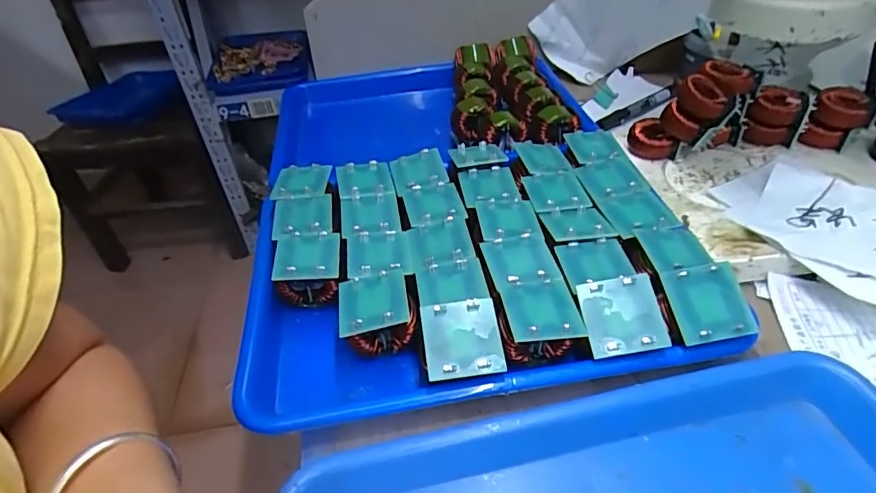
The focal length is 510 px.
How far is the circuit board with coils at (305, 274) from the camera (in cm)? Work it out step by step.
Endpoints: (305, 236), (305, 307)
True size ≈ 5.3 cm
Apparent size = 307 − 236 = 71 px
Depth = focal length × true size / apparent size = 510 × 5.3 / 71 = 38.1 cm
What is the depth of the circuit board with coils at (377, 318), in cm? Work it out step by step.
Endpoints: (377, 275), (377, 355)
True size ≈ 5.4 cm
Apparent size = 355 − 275 = 80 px
Depth = focal length × true size / apparent size = 510 × 5.4 / 80 = 34.4 cm
